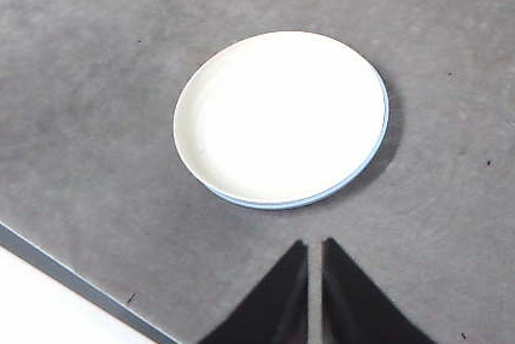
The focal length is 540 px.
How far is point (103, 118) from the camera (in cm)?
59.4
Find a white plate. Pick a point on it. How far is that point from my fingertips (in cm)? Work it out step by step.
Where the fingertips would meet: pixel (316, 257), depth ≈ 12.3 cm
White plate: pixel (282, 116), depth ≈ 53.5 cm
Forward = object depth - fingertip depth = 53.5 - 12.3 = 41.2 cm
Right of the fingertips ≈ -3.0 cm
Down from the fingertips ≈ -4.0 cm
Straight-line distance = √(forward² + right² + down²) = √(41.2² + (-3.0)² + (-4.0)²) = 41.5 cm
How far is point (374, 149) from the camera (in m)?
0.484
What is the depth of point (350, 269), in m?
0.105
